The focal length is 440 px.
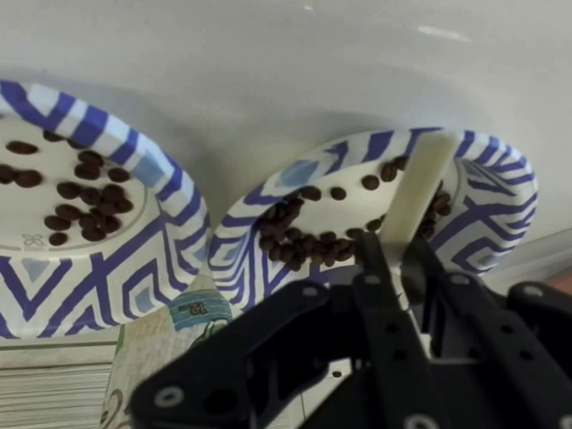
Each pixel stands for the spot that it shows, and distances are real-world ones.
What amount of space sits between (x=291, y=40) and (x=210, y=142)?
0.180 ft

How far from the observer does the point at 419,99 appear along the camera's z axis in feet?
0.578

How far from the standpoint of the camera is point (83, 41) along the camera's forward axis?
0.142 metres

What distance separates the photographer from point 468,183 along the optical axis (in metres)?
0.208

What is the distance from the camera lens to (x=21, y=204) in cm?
19.3

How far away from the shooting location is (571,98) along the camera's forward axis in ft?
0.609

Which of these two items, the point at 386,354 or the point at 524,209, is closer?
the point at 386,354

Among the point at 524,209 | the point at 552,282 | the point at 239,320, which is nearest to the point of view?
the point at 239,320

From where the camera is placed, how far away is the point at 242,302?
0.218 metres

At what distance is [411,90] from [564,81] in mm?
67

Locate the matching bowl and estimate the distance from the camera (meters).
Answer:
(163, 250), 0.194 meters

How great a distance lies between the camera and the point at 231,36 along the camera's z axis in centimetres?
14.6

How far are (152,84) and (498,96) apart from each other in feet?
0.453

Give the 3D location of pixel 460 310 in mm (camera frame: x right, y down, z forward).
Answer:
(44, 24, 107)

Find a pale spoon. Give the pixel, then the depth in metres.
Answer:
(419, 193), 0.148 metres

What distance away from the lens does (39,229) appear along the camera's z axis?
0.208m

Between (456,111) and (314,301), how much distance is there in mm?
116

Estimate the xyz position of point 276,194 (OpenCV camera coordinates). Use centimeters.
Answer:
(-0.3, -0.7, 15.6)

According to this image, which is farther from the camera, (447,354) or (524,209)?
(524,209)
